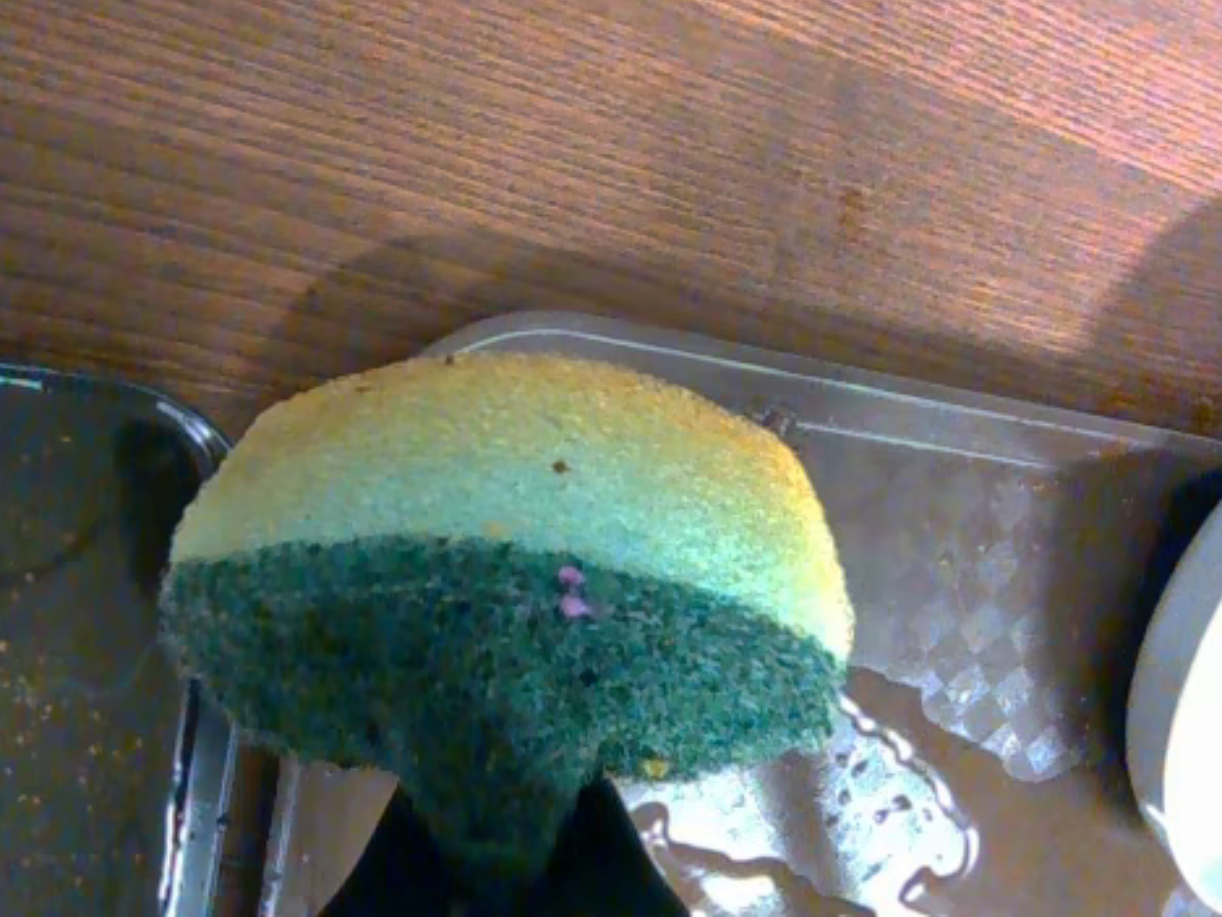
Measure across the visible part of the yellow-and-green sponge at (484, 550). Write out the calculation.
Actual size: about 4.3 cm
Edge pixels: (401, 360), (585, 782)
Apparent size = sqrt((585 - 401)^2 + (782 - 360)^2) = 460 px
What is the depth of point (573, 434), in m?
0.078
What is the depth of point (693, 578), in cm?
7.4
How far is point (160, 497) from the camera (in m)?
0.170
